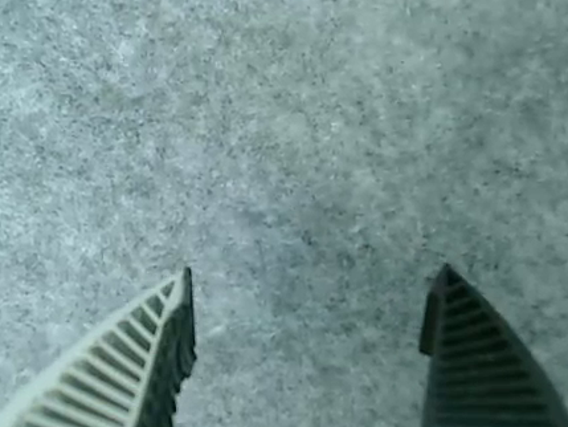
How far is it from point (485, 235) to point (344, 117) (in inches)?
2.10

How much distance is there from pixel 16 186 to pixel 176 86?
5.3cm

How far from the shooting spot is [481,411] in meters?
0.09

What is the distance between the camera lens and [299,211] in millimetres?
171

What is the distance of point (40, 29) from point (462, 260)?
0.444ft

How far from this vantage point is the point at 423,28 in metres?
0.17

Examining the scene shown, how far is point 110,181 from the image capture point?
166 millimetres

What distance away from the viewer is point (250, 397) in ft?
0.57

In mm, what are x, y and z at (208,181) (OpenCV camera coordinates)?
(-21, -9, 168)

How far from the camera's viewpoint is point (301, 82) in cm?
16.8

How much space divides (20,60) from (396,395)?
14.3 centimetres

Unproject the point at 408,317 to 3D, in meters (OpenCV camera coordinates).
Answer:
(0.036, 0.030, 0.177)

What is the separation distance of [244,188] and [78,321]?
60 millimetres

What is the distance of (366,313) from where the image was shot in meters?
0.18

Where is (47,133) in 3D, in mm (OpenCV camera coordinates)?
(-66, -22, 164)

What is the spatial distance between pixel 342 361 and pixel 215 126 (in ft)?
0.25

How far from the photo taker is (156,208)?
0.551 ft

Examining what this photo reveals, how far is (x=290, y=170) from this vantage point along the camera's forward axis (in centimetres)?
17.0
